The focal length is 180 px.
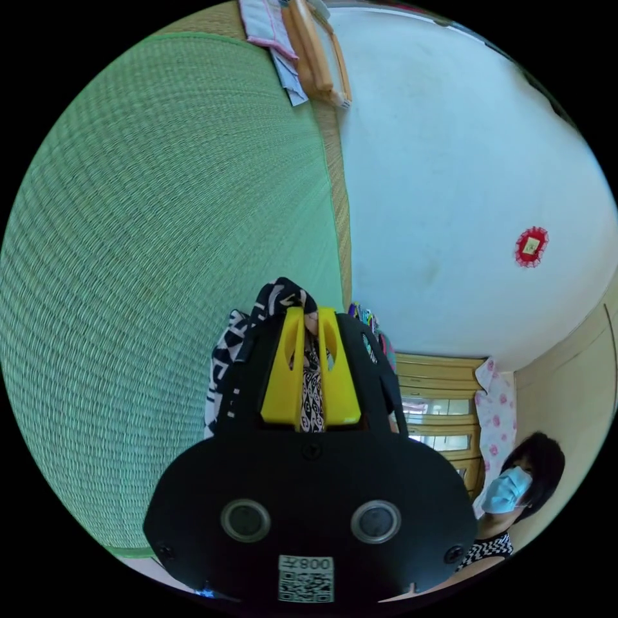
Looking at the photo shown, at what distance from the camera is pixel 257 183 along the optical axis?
0.663ft

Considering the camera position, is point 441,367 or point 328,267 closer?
point 328,267

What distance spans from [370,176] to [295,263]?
0.724m

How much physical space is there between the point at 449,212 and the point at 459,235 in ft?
0.562

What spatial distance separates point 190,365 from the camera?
14.4 centimetres

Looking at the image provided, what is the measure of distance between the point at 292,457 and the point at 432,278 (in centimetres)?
138.3

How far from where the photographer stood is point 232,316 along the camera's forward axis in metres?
0.192

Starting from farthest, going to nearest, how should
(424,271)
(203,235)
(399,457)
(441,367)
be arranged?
(441,367), (424,271), (203,235), (399,457)

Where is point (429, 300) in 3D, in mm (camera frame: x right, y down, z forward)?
(947, -103, 1272)

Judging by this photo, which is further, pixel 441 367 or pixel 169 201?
pixel 441 367

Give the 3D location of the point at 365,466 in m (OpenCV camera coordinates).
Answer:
(0.016, 0.047, 0.042)

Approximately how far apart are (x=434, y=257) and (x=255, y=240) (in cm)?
115.4

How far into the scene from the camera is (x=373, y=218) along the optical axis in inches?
34.91

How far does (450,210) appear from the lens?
68.0 cm

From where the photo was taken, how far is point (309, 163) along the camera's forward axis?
0.351 m

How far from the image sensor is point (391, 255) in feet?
3.482

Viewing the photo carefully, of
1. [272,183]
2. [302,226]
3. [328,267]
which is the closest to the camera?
[272,183]

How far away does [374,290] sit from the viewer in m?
1.370

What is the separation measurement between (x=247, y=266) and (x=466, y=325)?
6.405 feet

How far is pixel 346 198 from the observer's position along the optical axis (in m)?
0.785

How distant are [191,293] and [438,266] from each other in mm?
1310

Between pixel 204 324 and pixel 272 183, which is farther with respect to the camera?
pixel 272 183

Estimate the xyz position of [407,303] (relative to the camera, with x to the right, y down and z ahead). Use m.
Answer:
(0.793, -0.086, 1.383)
